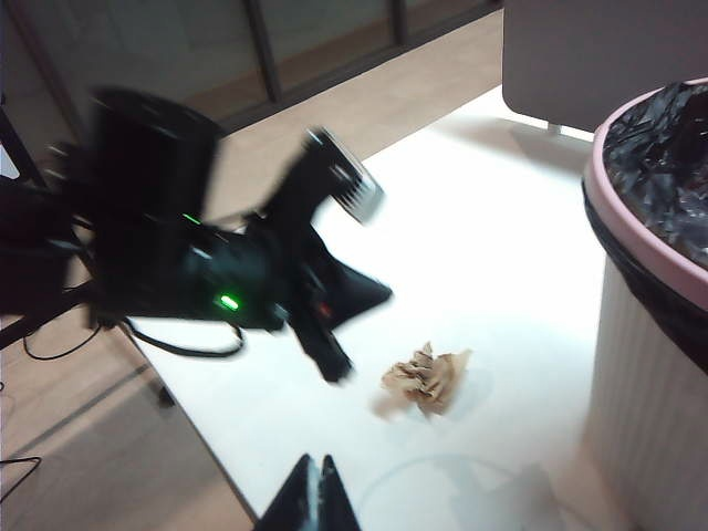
Looking at the image, is the can at (652, 331) situated on the gripper's left or right? right
How much more forward travel do the fingers need to be level with the can at (652, 331), in cm? Digits only. 14.3
Work out how far left or right the ball at (426, 379) is from the claw. Report lengths in cm. right 6.5
Along the approach vector, what's the offset from the TCP to the ball at (426, 379), in cm? Digits only. 28.4
